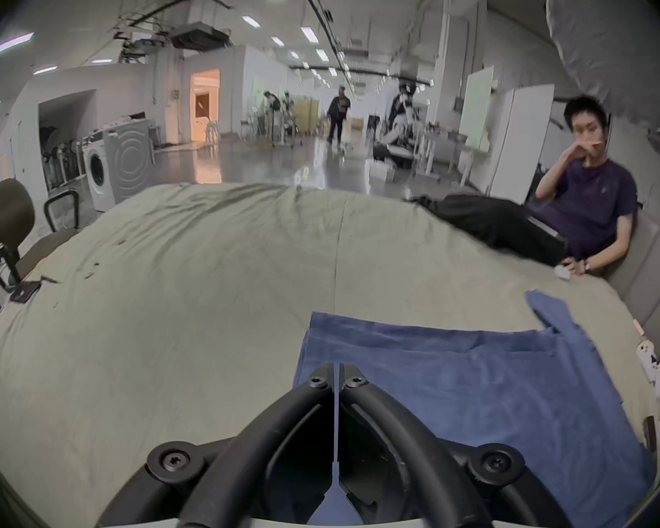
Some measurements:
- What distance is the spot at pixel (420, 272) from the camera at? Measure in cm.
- 36.3 cm or so.
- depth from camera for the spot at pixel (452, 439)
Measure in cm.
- Somewhere near 16.6 cm.
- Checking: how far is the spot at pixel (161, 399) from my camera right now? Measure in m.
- Around 0.171 m.
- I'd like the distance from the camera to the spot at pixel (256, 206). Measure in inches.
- Somewhere near 19.3 in.
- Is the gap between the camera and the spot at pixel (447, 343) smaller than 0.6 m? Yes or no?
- yes
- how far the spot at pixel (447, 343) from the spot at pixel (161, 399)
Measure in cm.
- Roughly 33.8 cm.
